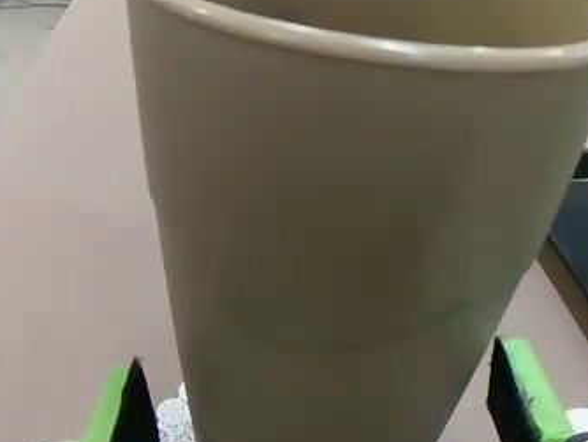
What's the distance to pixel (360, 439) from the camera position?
0.126 m

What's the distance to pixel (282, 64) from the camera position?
0.076 m

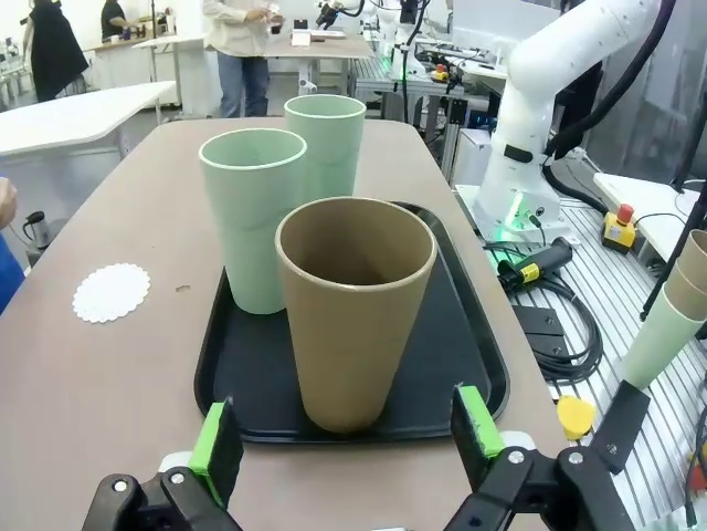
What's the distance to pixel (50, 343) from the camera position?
0.323 m

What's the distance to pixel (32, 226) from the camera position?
1.144 m

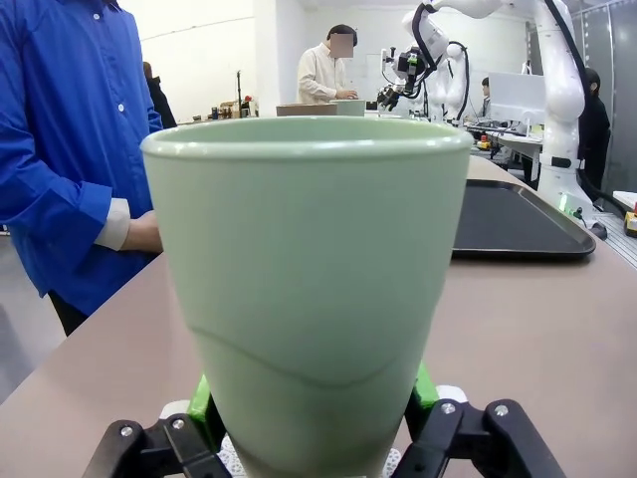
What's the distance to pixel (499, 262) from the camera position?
0.364 m

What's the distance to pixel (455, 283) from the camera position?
0.330 m

